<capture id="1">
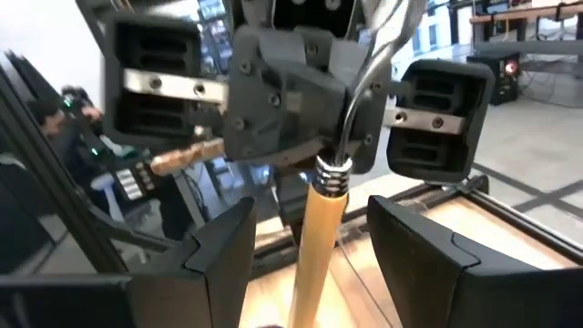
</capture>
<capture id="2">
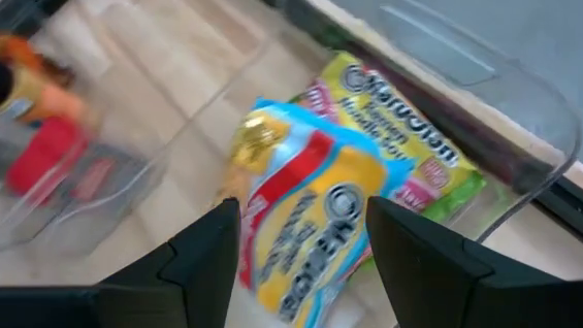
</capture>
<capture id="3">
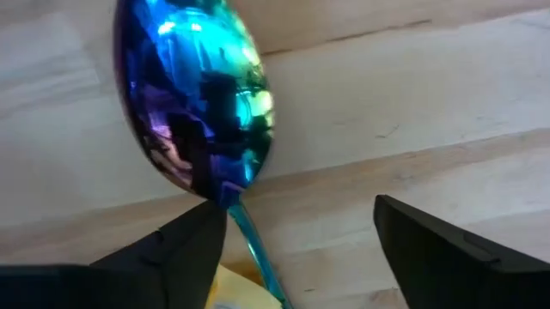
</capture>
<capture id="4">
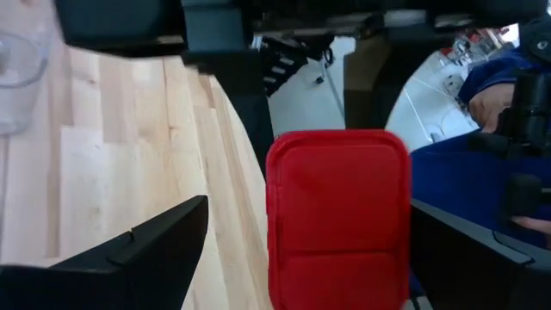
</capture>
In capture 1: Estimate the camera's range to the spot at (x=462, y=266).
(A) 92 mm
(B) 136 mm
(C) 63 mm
(C)
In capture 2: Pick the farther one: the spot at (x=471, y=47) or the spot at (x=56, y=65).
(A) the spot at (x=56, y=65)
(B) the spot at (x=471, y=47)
(A)
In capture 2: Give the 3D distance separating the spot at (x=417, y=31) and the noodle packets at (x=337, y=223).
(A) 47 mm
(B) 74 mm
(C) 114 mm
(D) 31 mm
(C)
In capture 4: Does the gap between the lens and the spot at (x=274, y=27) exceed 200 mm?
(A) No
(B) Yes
(A)
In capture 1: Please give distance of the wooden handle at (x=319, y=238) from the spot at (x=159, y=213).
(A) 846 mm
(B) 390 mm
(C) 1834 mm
(C)
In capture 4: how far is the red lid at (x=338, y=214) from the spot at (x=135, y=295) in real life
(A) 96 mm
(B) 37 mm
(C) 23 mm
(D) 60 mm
(D)
